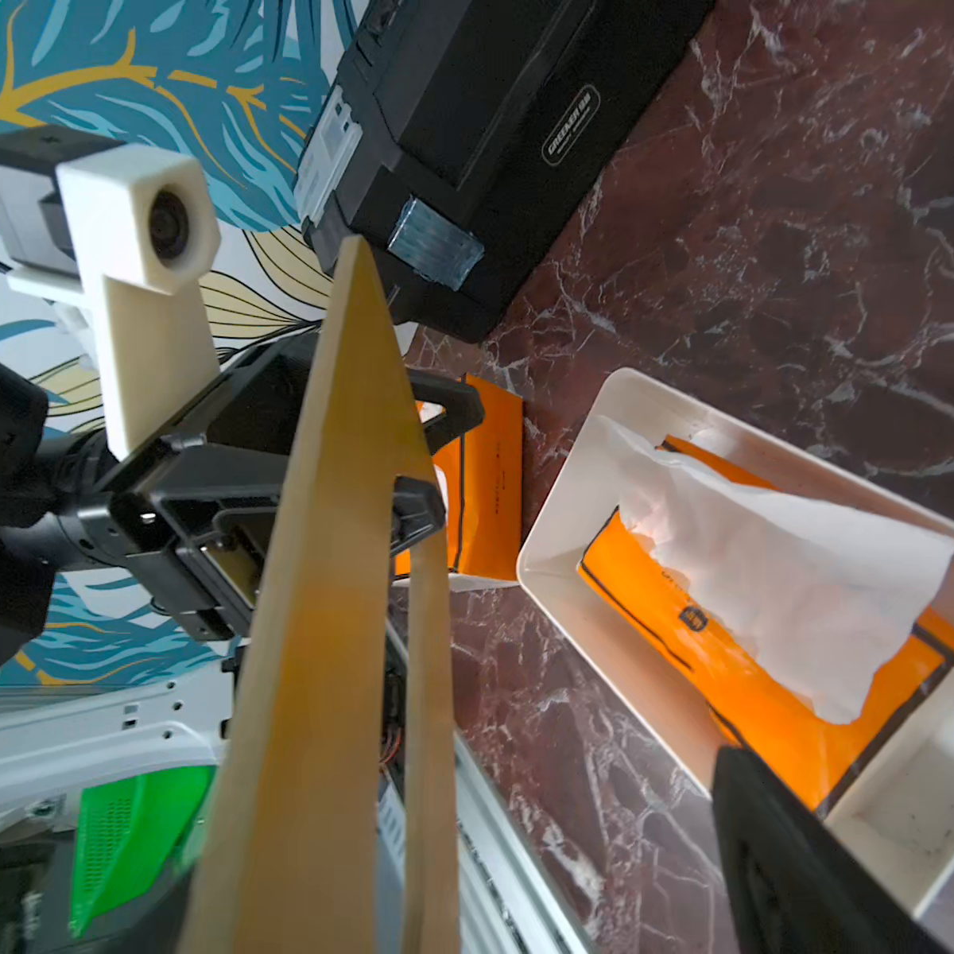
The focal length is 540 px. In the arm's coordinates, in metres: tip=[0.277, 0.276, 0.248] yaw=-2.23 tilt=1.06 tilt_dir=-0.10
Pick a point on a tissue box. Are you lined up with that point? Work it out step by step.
Tissue box: at (793, 724)
Going straight down, the gripper lands at: (814, 736)
Offset right in the image ≈ -0.007 m
Offset up in the image ≈ 0.004 m
Image right, in the arm's axes = (cos(yaw), sin(yaw)) = (cos(-2.23), sin(-2.23)) = (-0.612, -0.790)
Image up, in the arm's axes = (-sin(yaw), cos(yaw)) = (0.790, -0.612)
Move = offset right × image right + offset up × image up = -0.007 × (-0.612, -0.790) + 0.004 × (0.790, -0.612) = (0.007, 0.003) m
Goal = tip + move = (0.277, 0.276) + (0.007, 0.003) = (0.284, 0.279) m
Length of the move = √(0.007² + 0.003²) = 0.008 m
Lined up (within 0.02 m)? 0.008 < 0.02, so yes
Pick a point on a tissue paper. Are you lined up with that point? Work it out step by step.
Tissue paper: at (789, 571)
Going straight down, the gripper lands at: (814, 736)
Offset right in the image ≈ 0.002 m
Offset up in the image ≈ 0.057 m
Image right, in the arm's axes = (cos(yaw), sin(yaw)) = (cos(-2.23), sin(-2.23)) = (-0.612, -0.790)
Image up, in the arm's axes = (-sin(yaw), cos(yaw)) = (0.790, -0.612)
Move = offset right × image right + offset up × image up = 0.002 × (-0.612, -0.790) + 0.057 × (0.790, -0.612) = (0.044, -0.036) m
Goal = tip + move = (0.277, 0.276) + (0.044, -0.036) = (0.321, 0.240) m
Length of the move = √(0.044² + (-0.036)²) = 0.057 m
Lined up (within 0.02 m)? 0.057 ≥ 0.02, so no
